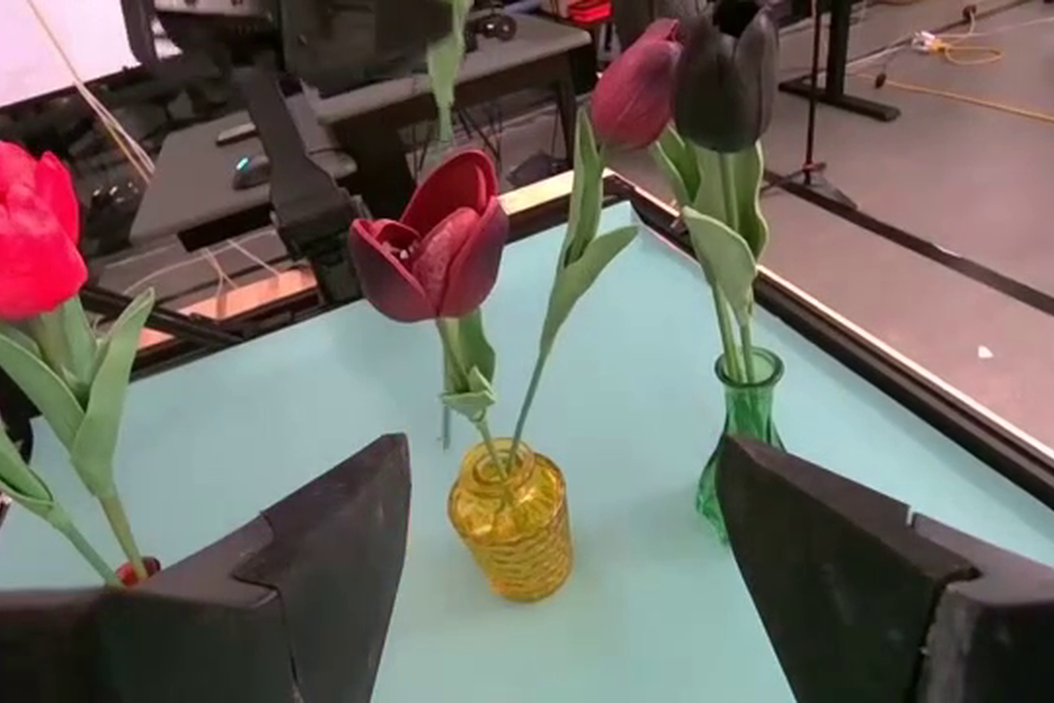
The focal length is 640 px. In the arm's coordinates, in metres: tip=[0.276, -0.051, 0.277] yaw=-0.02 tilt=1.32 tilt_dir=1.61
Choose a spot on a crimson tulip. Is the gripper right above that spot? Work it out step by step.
Crimson tulip: at (432, 247)
Where the gripper would land: below the picture
Offset right in the picture ≈ -0.032 m
Offset up in the picture ≈ 0.075 m
Picture right, in the arm's axes = (cos(yaw), sin(yaw)) = (cos(-0.02), sin(-0.02)) = (1.000, -0.020)
Picture up, in the arm's axes = (-sin(yaw), cos(yaw)) = (0.020, 1.000)
Move = offset right × picture right + offset up × picture up = -0.032 × (1.000, -0.020) + 0.075 × (0.020, 1.000) = (-0.030, 0.076) m
New position = tip + move = (0.276, -0.051) + (-0.030, 0.076) = (0.246, 0.025) m
Distance to move = √((-0.030)² + 0.076²) = 0.082 m
Lined up (within 0.02 m)? 0.082 ≥ 0.02, so no
